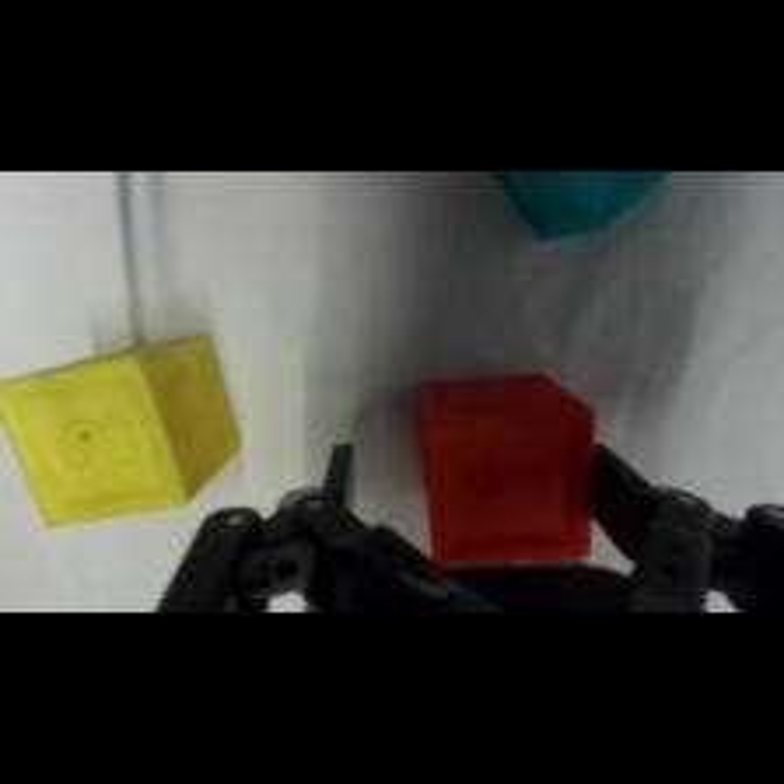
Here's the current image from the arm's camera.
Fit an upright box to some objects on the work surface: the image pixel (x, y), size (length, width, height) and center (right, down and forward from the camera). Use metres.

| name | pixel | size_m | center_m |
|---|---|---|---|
| red cube | [509, 467] | [0.058, 0.056, 0.051] | [0.041, 0.027, 0.169] |

